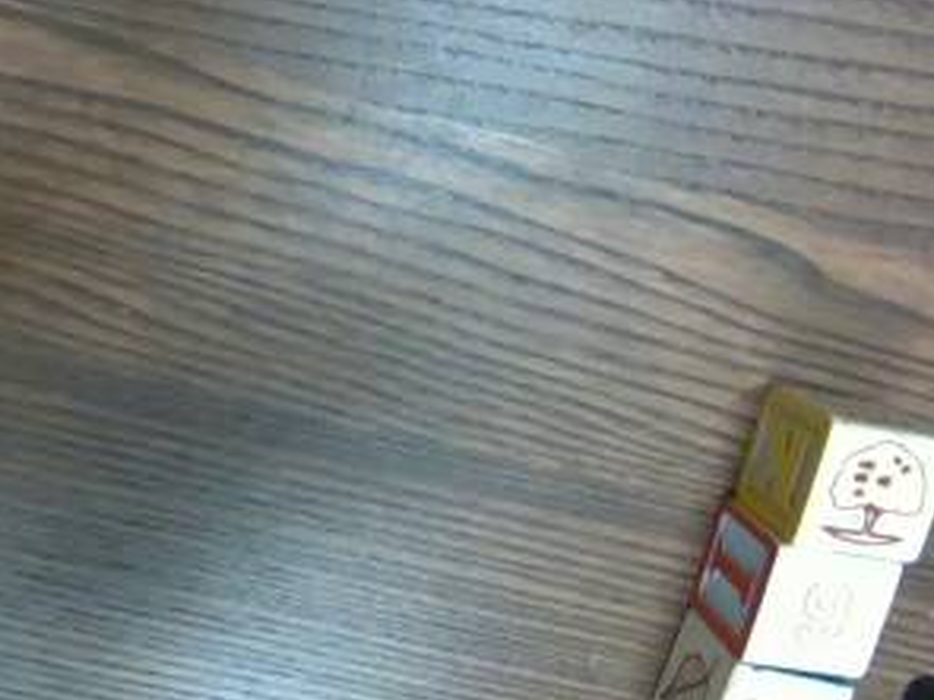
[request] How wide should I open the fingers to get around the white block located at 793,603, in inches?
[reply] 1.1
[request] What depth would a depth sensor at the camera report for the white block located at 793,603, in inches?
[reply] 9.0
